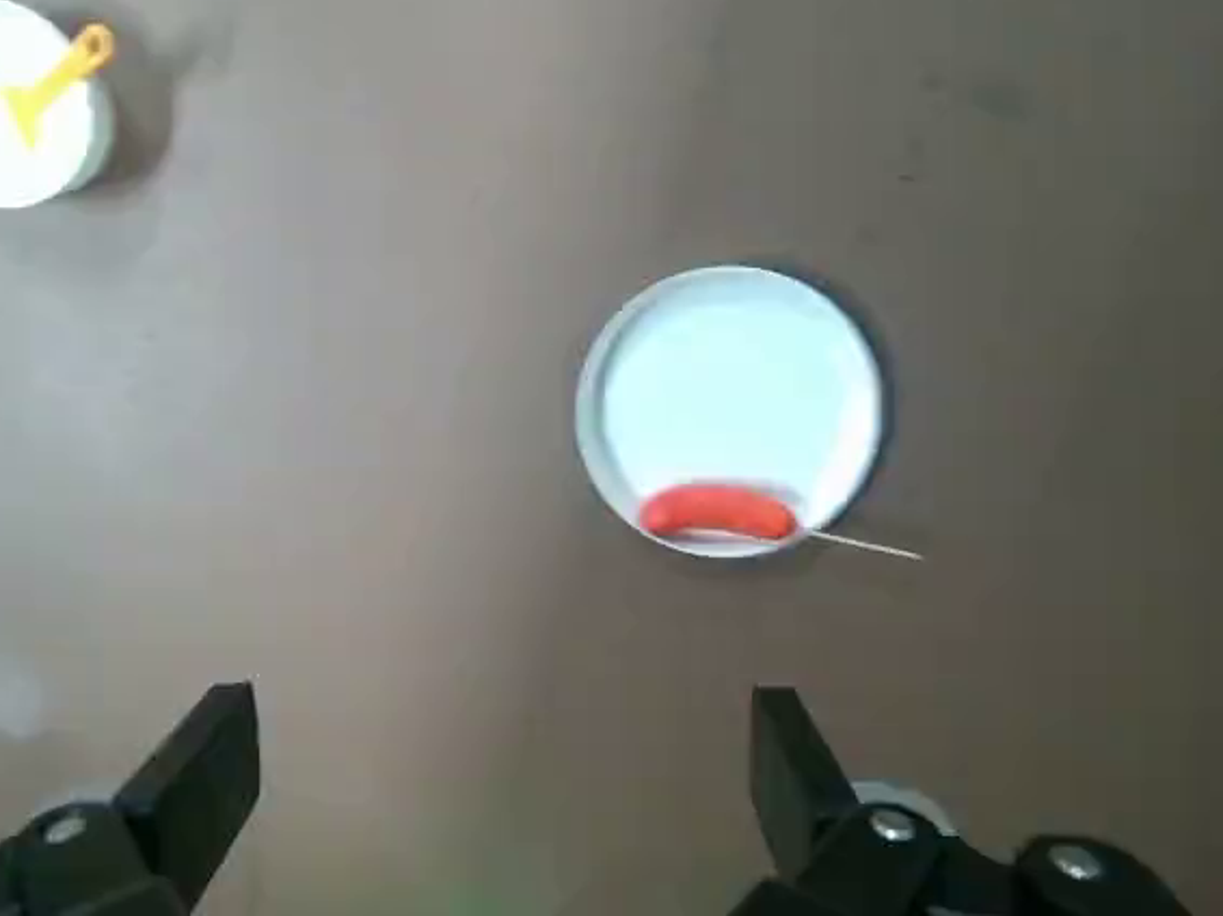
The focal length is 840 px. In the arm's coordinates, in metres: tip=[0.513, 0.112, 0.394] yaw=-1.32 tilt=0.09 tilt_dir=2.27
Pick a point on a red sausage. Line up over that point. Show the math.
Red sausage: at (690, 506)
Spot straight below the gripper: (593, 394)
Offset right in the picture ≈ 0.061 m
Offset up in the picture ≈ -0.067 m
Picture right, in the arm's axes = (cos(yaw), sin(yaw)) = (cos(-1.32), sin(-1.32)) = (0.248, -0.969)
Picture up, in the arm's axes = (-sin(yaw), cos(yaw)) = (0.969, 0.248)
Move = offset right × picture right + offset up × picture up = 0.061 × (0.248, -0.969) + (-0.067) × (0.969, 0.248) = (-0.050, -0.076) m
New position = tip + move = (0.513, 0.112) + (-0.050, -0.076) = (0.463, 0.036) m
Distance to move = √((-0.050)² + (-0.076)²) = 0.091 m
Lined up to begin with (within 0.02 m)? 0.091 ≥ 0.02, so no
